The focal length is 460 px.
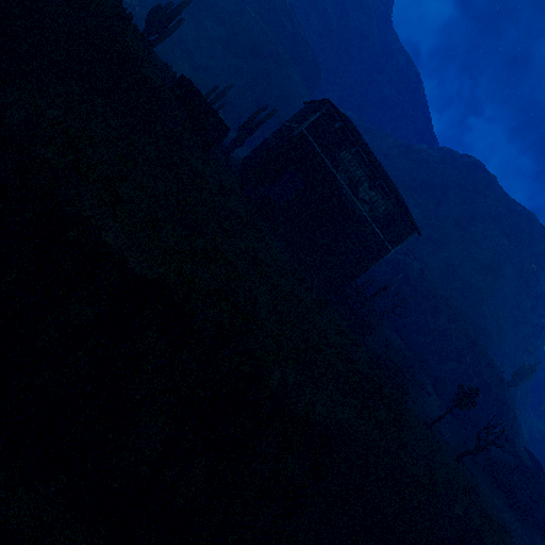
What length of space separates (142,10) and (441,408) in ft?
160

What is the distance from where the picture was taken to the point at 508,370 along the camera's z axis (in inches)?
2232

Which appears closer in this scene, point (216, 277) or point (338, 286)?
point (216, 277)

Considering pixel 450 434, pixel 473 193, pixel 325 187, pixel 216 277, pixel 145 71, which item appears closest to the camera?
pixel 216 277

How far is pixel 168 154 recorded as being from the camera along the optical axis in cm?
1924

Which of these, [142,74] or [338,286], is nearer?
[142,74]

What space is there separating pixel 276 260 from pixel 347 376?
20.6 feet

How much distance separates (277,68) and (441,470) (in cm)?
5013

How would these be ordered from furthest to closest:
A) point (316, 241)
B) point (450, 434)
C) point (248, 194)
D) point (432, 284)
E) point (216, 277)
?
point (432, 284), point (450, 434), point (316, 241), point (248, 194), point (216, 277)

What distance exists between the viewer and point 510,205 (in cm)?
6940

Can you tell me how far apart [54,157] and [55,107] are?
2513 mm

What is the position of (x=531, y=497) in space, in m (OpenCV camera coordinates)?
(18.37, 15.97, 30.54)

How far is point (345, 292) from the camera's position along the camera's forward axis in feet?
103

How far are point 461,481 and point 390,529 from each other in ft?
22.8

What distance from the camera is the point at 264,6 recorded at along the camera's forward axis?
6245 cm

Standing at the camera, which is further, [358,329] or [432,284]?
[432,284]

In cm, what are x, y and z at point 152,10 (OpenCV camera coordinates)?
(-714, -1591, 3009)

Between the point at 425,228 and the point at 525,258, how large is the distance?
18.8 meters

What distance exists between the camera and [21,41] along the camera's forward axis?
15483mm

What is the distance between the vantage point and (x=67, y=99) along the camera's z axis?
1666 cm

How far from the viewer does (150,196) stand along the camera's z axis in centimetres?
1654

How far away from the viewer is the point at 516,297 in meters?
60.9

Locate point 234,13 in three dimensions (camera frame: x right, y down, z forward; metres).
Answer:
(-4.20, -30.06, 56.55)
